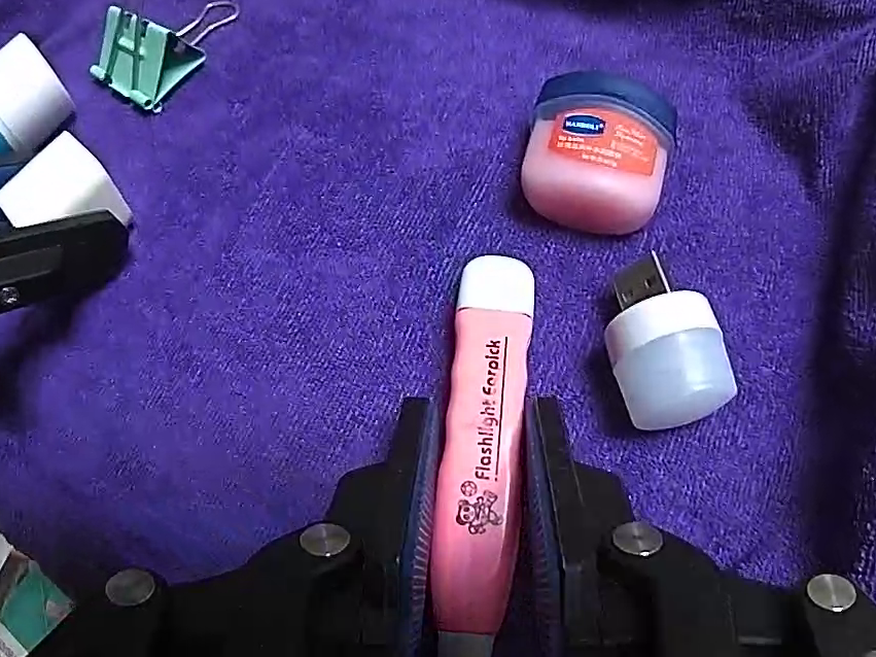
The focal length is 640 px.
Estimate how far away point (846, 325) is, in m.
0.122
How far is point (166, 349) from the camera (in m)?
0.140
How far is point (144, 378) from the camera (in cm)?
13.6
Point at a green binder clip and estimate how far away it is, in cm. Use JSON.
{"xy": [145, 59], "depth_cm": 17.6}
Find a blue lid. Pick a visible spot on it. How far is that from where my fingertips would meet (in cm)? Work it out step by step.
Where the fingertips would meet: pixel (485, 434), depth: about 12.9 cm
Blue lid: pixel (580, 82), depth: about 15.1 cm
Forward = object depth - fingertip depth = 15.1 - 12.9 = 2.2 cm
Right of the fingertips: about 2.3 cm
Down from the fingertips: about -8.0 cm
Straight-line distance = sqrt(forward^2 + right^2 + down^2) = sqrt(2.2^2 + 2.3^2 + (-8.0)^2) = 8.6 cm
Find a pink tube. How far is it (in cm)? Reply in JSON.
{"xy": [477, 496], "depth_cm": 10.9}
